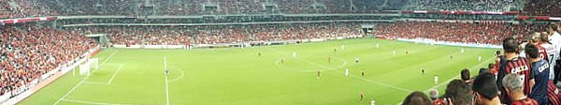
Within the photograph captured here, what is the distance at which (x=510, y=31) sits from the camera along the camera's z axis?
6911 centimetres

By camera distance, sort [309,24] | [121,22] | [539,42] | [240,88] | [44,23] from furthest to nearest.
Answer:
[309,24] > [121,22] > [44,23] > [240,88] > [539,42]

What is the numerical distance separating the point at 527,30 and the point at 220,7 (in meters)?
42.6

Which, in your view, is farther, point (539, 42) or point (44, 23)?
point (44, 23)

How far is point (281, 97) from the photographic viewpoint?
93.6ft

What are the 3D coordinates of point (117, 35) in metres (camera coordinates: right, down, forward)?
(-22.40, -2.36, 60.42)

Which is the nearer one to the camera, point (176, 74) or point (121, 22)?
point (176, 74)

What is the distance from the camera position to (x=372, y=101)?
2575cm

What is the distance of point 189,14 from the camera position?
6721 centimetres

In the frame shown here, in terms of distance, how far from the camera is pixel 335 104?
2725 cm

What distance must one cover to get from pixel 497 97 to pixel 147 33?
200 ft

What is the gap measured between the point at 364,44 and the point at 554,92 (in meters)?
57.9

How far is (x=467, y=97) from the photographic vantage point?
468 cm

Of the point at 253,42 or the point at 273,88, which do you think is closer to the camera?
the point at 273,88

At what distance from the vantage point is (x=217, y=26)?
68.3 m

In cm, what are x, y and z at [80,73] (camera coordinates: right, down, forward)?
(-1606, 172, 3503)

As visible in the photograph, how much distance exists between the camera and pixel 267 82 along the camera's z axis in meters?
33.9

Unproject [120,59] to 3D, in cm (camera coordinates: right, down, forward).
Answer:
(-1675, 76, 4604)

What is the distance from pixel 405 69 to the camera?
41486 mm

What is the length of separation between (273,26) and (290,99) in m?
46.1

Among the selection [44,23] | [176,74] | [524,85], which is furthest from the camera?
[44,23]

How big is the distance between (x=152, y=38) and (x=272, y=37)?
18.0 meters

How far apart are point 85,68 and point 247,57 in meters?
18.0
